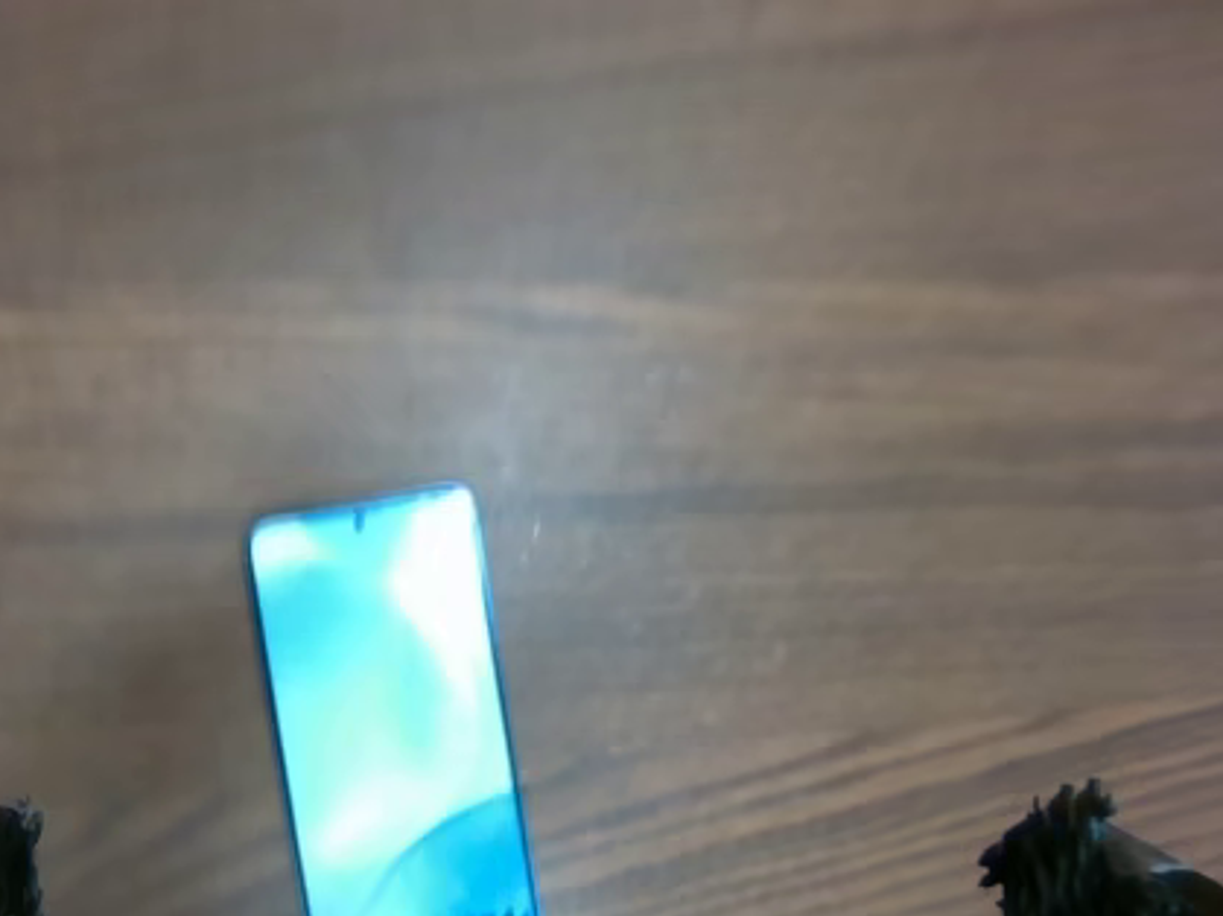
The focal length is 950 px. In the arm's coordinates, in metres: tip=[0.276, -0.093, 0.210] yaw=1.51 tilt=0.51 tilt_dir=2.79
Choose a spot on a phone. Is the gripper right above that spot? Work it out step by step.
Phone: at (372, 602)
Going straight down, the gripper lands at: (387, 655)
Error right in the image ≈ -0.006 m
Error up in the image ≈ 0.017 m
Image right, in the arm's axes = (cos(yaw), sin(yaw)) = (cos(1.51), sin(1.51)) = (0.061, 0.998)
Image up, in the arm's axes = (-sin(yaw), cos(yaw)) = (-0.998, 0.061)
Move = error right × image right + error up × image up = -0.006 × (0.061, 0.998) + 0.017 × (-0.998, 0.061) = (-0.017, -0.005) m
Goal = tip + move = (0.276, -0.093) + (-0.017, -0.005) = (0.259, -0.098) m
Length of the move = √((-0.017)² + (-0.005)²) = 0.018 m
Lined up (within 0.02 m)? 0.018 < 0.02, so yes
